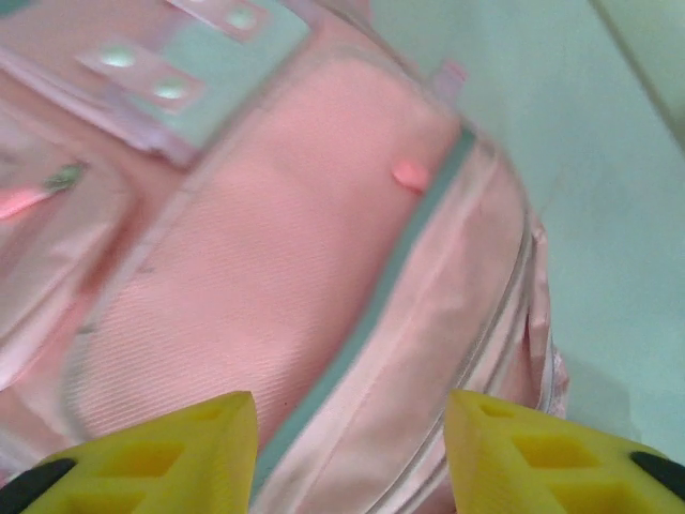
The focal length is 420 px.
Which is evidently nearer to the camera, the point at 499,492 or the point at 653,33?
the point at 499,492

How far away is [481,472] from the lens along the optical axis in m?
0.07

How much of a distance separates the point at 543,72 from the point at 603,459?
481 mm

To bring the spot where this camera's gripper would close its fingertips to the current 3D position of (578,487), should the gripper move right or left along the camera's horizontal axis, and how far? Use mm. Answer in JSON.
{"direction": "right", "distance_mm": 31}

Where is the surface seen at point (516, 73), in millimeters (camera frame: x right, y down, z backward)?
(180, -190, -434)

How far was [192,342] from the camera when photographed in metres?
0.17

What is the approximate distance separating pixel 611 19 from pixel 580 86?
13.3 centimetres

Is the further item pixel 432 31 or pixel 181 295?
pixel 432 31

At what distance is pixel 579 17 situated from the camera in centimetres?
49.4

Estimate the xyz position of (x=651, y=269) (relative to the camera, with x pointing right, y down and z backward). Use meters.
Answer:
(0.304, 0.013, -0.411)

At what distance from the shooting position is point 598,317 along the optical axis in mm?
375

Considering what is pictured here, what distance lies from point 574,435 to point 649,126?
0.54 metres

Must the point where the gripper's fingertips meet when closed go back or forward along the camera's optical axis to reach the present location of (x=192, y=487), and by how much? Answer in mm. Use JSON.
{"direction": "back", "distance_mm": 34}

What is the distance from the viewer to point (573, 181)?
0.41 metres

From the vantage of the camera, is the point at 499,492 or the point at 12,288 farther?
the point at 12,288

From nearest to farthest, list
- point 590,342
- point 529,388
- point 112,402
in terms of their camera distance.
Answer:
point 112,402 → point 529,388 → point 590,342

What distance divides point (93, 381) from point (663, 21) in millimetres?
673

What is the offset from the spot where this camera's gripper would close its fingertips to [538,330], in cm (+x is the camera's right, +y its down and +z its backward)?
(11.3, 0.8, -15.1)

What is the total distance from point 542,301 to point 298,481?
0.557 ft

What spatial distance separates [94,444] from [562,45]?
0.56 metres

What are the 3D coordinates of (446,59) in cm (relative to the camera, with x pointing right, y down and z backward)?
(10.2, -19.3, -40.9)

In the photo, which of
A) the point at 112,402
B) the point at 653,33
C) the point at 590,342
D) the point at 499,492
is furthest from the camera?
the point at 653,33

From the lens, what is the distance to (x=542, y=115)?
429mm

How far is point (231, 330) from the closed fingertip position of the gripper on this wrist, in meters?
0.10

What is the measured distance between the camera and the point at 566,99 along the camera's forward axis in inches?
17.58

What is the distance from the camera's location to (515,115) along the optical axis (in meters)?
0.42

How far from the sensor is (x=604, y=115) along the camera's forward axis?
1.502 ft
